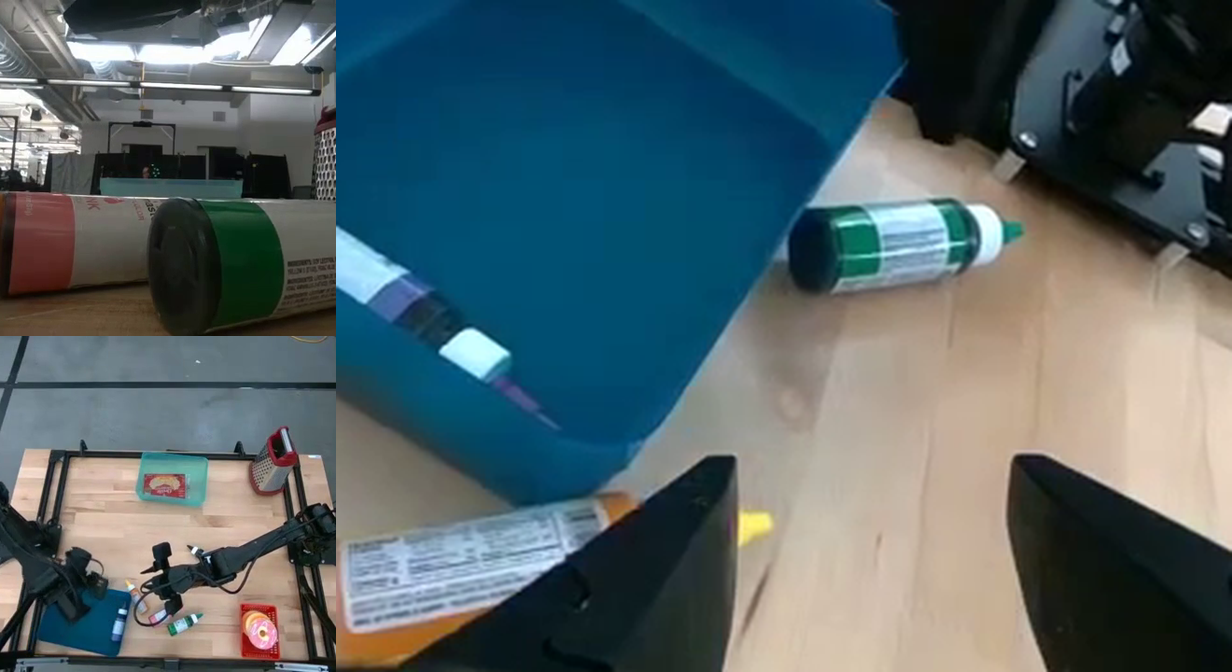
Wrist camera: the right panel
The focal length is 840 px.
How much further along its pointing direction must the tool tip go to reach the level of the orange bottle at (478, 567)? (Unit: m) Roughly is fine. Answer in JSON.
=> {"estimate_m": 0.08}
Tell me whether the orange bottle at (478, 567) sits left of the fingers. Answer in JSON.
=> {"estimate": true}
